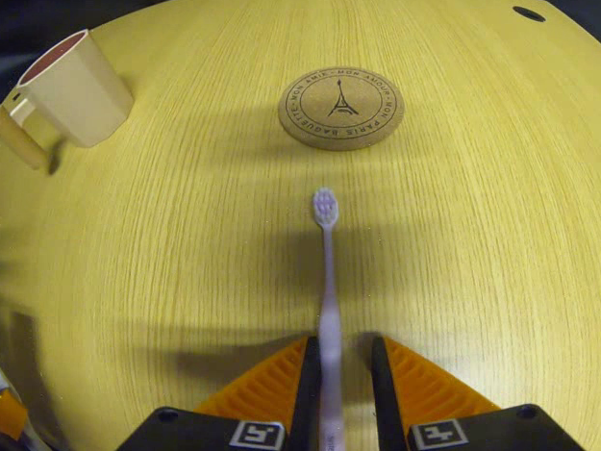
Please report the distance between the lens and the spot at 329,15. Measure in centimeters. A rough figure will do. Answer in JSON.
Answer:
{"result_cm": 26}
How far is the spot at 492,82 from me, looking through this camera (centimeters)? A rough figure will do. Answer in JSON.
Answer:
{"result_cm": 20}
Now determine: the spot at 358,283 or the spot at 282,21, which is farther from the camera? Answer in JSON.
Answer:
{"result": "spot at 282,21"}
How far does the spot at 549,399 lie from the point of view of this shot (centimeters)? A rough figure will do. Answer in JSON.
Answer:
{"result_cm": 11}
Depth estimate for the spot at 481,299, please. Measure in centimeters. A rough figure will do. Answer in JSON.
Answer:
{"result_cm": 14}
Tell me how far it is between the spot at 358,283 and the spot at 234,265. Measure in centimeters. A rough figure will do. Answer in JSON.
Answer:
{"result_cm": 7}
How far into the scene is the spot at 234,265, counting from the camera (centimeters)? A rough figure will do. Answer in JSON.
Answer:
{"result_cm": 17}
